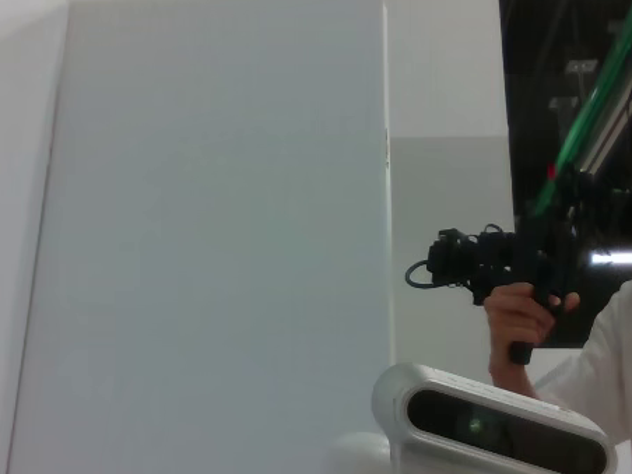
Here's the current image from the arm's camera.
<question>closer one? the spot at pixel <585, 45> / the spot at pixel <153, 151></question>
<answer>spot at pixel <153, 151></answer>
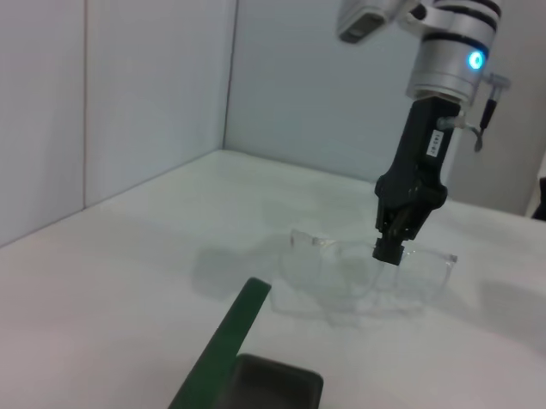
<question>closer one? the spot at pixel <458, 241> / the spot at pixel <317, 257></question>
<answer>spot at pixel <317, 257></answer>
